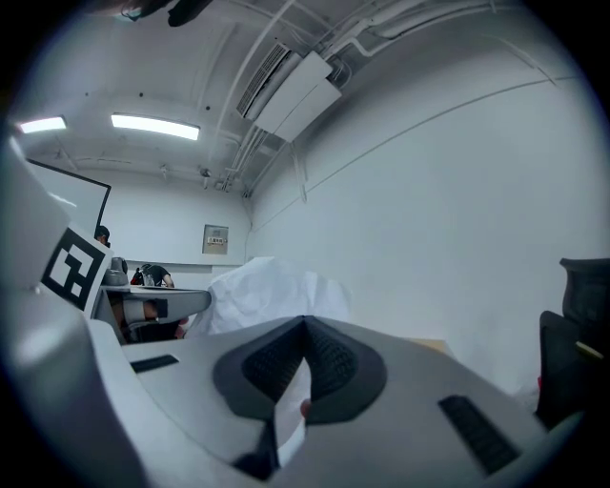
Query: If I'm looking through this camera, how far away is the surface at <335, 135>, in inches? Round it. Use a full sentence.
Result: The surface at <335, 135> has a depth from the camera of 55 in.
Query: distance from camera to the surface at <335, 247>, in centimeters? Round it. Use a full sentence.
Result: The distance between the lens and the surface at <335, 247> is 130 cm.
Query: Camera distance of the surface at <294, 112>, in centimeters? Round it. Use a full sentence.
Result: The z-distance from the camera to the surface at <294, 112> is 129 cm.
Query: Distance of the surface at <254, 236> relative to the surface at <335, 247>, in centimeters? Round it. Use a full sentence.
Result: The distance from the surface at <335, 247> to the surface at <254, 236> is 201 cm.
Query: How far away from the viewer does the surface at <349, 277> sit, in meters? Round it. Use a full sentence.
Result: The range from the camera to the surface at <349, 277> is 1.17 m.
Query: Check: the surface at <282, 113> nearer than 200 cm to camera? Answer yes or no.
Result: yes
